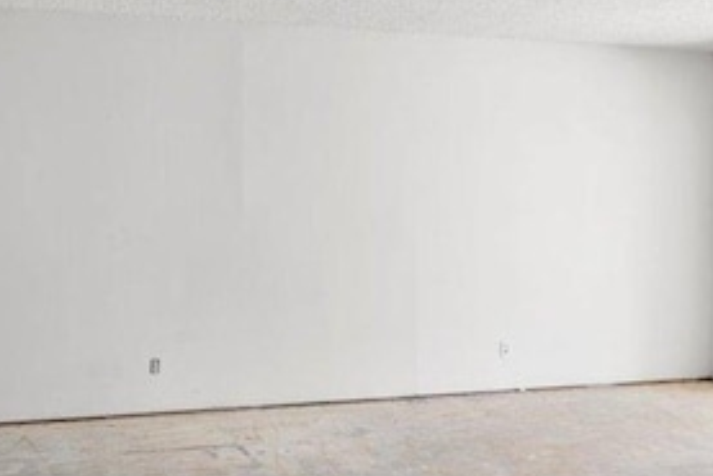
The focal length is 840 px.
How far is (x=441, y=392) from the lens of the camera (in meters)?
6.17

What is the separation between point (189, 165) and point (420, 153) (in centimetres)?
168

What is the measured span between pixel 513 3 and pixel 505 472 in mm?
2727

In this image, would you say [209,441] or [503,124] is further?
[503,124]

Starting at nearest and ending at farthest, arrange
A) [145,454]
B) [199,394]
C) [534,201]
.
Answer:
[145,454]
[199,394]
[534,201]

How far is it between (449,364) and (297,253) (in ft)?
4.63

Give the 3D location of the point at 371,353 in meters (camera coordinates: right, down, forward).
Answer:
(0.08, 0.80, 5.95)

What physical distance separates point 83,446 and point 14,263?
1214mm

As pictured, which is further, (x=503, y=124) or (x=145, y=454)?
(x=503, y=124)

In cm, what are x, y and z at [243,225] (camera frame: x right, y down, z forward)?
(-77, -9, 552)

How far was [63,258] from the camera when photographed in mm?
5043

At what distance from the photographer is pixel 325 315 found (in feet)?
19.0

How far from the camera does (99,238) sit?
16.8 ft

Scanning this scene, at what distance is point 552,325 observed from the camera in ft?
21.4

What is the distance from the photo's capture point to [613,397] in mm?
6300

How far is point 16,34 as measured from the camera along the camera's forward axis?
4896 millimetres

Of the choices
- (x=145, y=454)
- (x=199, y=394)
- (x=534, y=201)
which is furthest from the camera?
(x=534, y=201)

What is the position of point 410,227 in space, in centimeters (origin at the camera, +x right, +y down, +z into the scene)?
(35, -8, 604)

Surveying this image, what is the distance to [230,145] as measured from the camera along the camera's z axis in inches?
215

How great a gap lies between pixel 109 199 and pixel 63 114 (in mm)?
605

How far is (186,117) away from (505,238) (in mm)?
2513

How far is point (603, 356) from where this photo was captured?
6.72 metres
